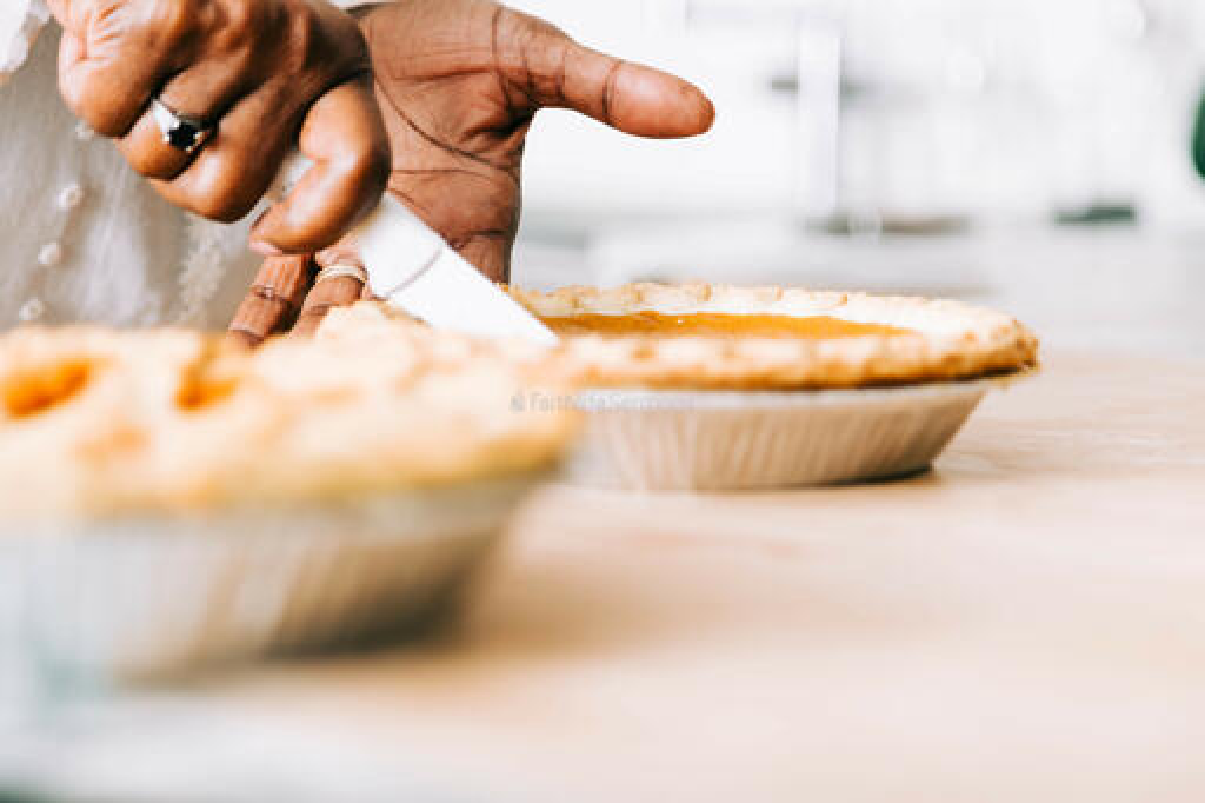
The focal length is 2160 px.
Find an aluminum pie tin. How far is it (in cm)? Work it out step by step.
Location: (768, 436)
Opposite edges: (575, 455), (975, 408)
Span in the image = sqrt((975 - 575)^2 + (455 - 408)^2) = 403 px
Real span ≈ 14.9 cm
Depth = focal length * real span / span in the image = 2160 * 14.9 / 403 = 79.9 cm
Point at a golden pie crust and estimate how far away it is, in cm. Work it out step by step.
Location: (775, 352)
Opposite edges: (511, 290), (1034, 347)
Span in the image = sqrt((1034 - 511)^2 + (347 - 290)^2) = 526 px
Real span ≈ 20.0 cm
Depth = focal length * real span / span in the image = 2160 * 20.0 / 526 = 82.1 cm
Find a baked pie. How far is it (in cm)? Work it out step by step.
Location: (773, 380)
Opposite edges: (575, 380), (1036, 361)
Span in the image = sqrt((1036 - 575)^2 + (380 - 361)^2) = 461 px
Real span ≈ 17.2 cm
Depth = focal length * real span / span in the image = 2160 * 17.2 / 461 = 80.6 cm
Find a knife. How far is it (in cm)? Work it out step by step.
Location: (429, 274)
Opposite edges: (281, 170), (554, 344)
Span in the image = sqrt((554 - 281)^2 + (344 - 170)^2) = 324 px
Real span ≈ 13.4 cm
Depth = focal length * real span / span in the image = 2160 * 13.4 / 324 = 89.3 cm
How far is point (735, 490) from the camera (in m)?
0.812
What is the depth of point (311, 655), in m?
0.595
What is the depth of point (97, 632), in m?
0.563
